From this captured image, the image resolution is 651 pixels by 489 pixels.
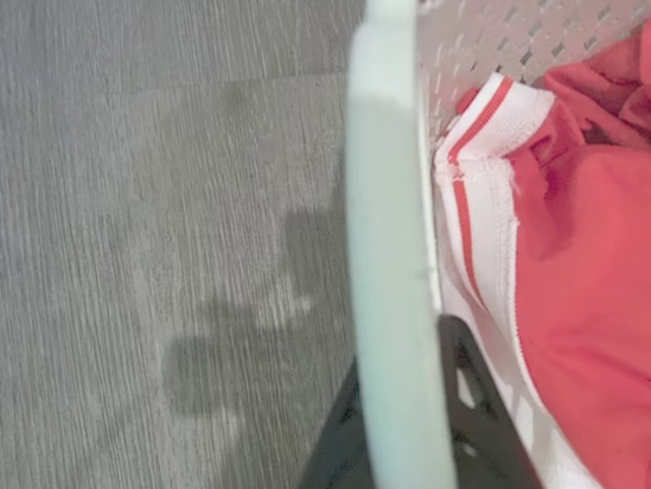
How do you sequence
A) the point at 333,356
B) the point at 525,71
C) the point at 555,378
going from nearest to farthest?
the point at 555,378 → the point at 525,71 → the point at 333,356

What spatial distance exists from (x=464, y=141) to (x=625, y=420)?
3.73 inches

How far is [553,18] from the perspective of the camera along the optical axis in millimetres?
159

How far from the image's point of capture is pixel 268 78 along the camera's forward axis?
1.244 ft

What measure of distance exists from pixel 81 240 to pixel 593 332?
317mm

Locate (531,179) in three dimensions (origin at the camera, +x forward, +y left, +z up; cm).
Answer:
(17.0, -6.2, 2.0)

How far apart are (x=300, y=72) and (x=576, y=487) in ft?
0.969

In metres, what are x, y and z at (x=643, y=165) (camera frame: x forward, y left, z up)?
(0.157, -0.092, 0.023)

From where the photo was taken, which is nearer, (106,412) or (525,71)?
(525,71)

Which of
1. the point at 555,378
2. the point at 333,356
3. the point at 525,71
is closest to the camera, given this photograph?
the point at 555,378

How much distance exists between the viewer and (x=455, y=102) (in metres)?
0.170

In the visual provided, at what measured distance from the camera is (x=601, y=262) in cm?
15.2

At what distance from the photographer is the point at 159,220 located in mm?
378

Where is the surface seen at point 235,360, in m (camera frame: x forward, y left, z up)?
(0.370, 0.053, -0.071)

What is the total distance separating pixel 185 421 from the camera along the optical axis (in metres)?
0.371

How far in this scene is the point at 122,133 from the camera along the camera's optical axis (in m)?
0.383

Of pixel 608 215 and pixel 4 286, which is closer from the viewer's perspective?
pixel 608 215

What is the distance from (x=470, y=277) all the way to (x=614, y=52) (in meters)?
0.088

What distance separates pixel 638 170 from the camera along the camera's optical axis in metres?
0.157

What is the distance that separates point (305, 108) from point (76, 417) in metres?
0.232

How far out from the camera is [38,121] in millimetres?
387

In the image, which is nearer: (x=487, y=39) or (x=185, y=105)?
(x=487, y=39)

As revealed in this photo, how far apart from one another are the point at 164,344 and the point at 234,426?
65 millimetres
